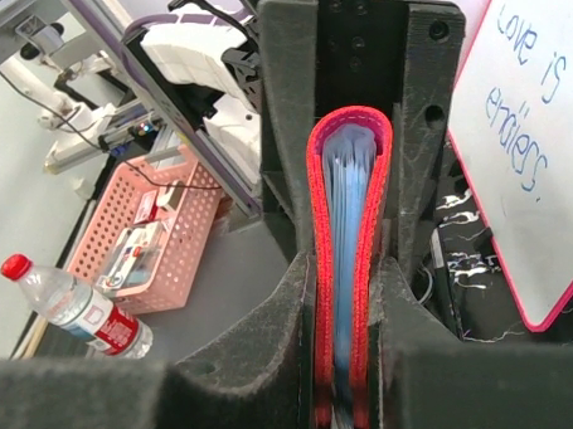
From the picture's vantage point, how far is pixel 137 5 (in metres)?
0.751

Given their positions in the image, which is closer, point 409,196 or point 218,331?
point 409,196

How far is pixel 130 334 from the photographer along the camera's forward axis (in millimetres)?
820

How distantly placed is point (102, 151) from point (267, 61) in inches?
50.18

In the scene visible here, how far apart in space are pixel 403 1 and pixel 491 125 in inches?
18.62

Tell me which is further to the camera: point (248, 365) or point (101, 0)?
point (101, 0)

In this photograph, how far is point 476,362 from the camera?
0.107 ft

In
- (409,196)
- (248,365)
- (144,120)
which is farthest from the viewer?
(144,120)

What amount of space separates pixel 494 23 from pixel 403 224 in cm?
57.1

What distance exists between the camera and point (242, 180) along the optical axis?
889 millimetres

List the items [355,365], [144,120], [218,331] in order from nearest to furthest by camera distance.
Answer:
[355,365] → [218,331] → [144,120]

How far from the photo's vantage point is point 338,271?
129 millimetres

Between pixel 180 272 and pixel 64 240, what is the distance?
216.3 cm

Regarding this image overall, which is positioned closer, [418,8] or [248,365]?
[248,365]

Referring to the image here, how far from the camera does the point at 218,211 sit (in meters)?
0.992

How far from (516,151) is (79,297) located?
1.912ft

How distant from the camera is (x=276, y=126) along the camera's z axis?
20.8 cm

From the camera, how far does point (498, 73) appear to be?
631 millimetres

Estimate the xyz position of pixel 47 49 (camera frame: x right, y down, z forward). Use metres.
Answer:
(-0.373, -0.262, 0.928)

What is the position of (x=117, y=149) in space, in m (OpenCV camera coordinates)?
(-0.396, -0.158, 1.387)

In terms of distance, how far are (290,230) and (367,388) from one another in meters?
0.129

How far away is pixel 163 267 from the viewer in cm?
85.5

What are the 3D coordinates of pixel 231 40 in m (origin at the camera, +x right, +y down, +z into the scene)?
(-0.041, -0.134, 0.431)
